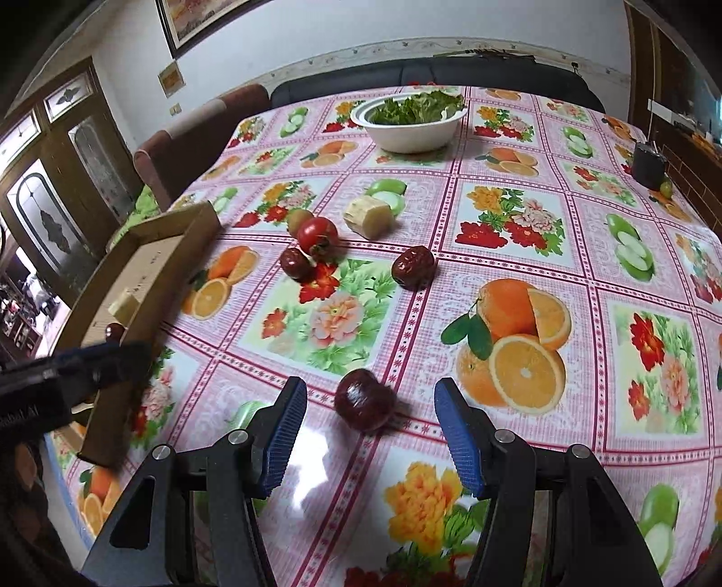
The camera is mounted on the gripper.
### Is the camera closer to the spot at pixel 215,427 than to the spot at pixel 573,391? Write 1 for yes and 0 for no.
0

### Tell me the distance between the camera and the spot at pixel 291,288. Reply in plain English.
Maybe 20.4 cm.

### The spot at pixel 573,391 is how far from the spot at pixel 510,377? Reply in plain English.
It comes to 4.0 cm.

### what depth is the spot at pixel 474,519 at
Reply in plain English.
Close to 9.3 cm.

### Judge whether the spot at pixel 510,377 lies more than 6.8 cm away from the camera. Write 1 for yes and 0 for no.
1

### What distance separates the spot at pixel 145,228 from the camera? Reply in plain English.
I'd estimate 30.0 cm.

